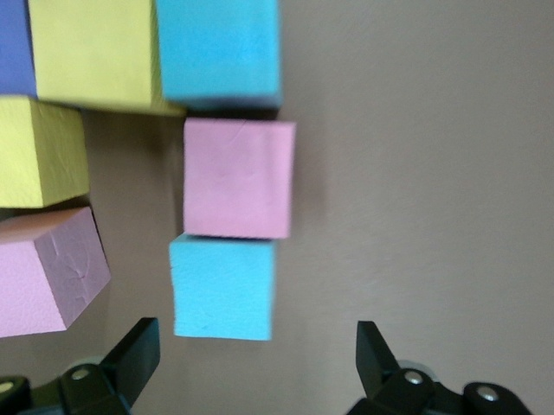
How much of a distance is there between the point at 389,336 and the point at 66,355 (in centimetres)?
26.1

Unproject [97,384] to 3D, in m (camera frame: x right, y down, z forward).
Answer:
(-0.054, 0.051, 0.099)

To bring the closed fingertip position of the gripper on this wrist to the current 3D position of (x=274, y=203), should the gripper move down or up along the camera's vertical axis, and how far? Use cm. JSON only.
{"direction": "up", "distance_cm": 6.6}

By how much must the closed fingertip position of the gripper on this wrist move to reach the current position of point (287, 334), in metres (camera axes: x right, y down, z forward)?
(0.017, 0.034, 0.098)

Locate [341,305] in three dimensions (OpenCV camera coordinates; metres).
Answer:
(0.047, 0.072, 0.256)

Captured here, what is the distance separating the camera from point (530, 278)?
0.25m

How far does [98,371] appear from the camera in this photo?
0.351ft

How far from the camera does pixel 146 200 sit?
244 millimetres

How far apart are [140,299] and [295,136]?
17.2cm

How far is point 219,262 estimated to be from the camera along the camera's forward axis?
18.4 cm

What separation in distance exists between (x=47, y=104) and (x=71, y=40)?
4.4cm

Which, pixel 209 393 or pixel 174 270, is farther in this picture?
pixel 209 393

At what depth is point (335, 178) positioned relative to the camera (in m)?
0.24

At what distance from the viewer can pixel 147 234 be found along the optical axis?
24.9cm

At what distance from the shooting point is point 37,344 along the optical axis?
0.888 feet

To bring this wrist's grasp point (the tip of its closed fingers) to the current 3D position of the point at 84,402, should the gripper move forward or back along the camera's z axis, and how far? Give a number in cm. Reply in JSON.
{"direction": "back", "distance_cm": 7.9}

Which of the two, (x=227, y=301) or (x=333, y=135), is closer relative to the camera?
(x=227, y=301)

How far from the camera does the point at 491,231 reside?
24.1 centimetres

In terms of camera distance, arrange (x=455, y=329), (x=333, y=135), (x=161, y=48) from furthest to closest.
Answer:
1. (x=455, y=329)
2. (x=333, y=135)
3. (x=161, y=48)

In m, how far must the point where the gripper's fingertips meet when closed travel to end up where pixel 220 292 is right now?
0.04

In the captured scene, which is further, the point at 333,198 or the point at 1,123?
the point at 333,198

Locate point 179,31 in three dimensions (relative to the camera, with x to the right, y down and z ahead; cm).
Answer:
(-5.1, -9.1, 16.9)

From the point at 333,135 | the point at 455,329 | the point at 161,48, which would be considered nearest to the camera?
the point at 161,48

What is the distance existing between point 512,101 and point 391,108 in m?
0.08

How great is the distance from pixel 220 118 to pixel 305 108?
0.06 meters

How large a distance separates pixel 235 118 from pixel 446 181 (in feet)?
0.51

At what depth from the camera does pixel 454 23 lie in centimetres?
21.5
